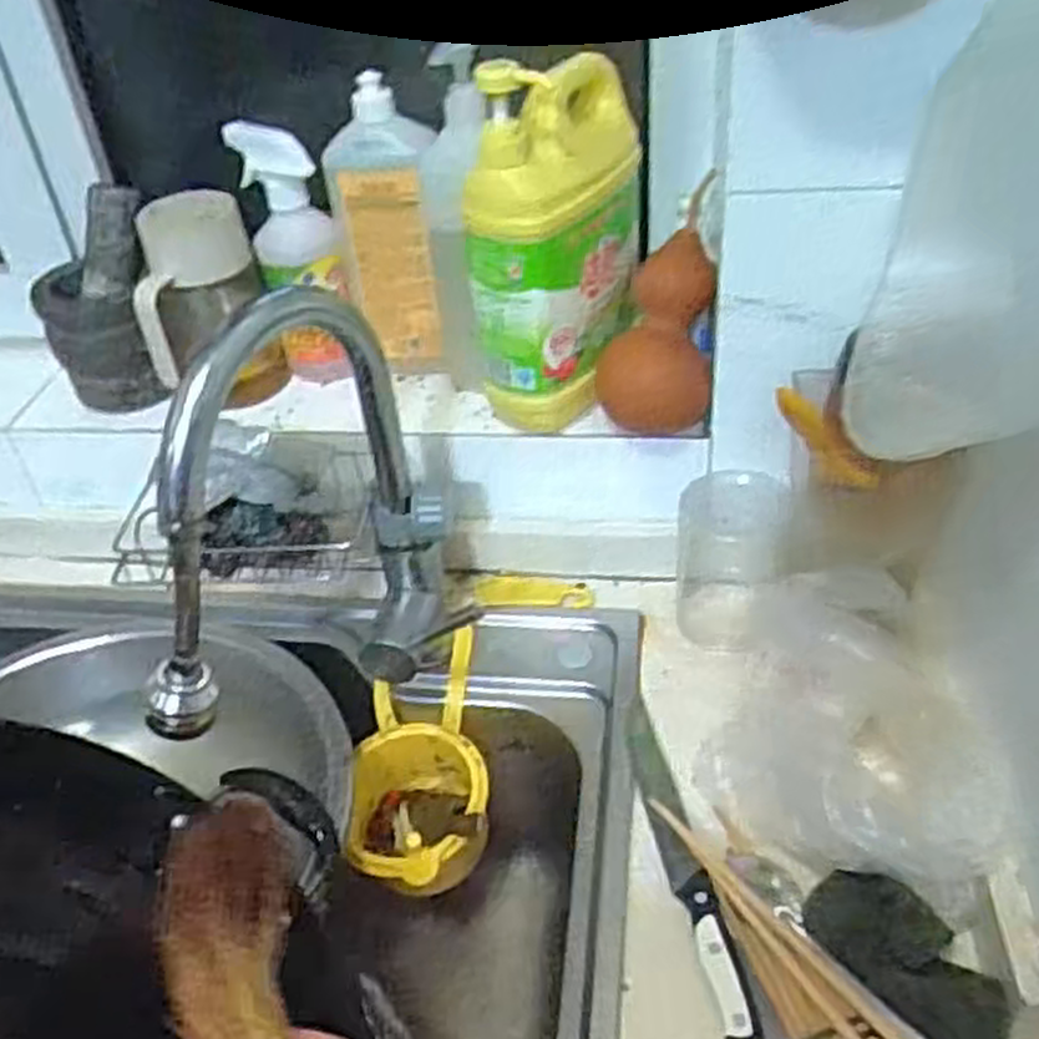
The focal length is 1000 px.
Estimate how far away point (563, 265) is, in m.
0.704
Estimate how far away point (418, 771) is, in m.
0.717
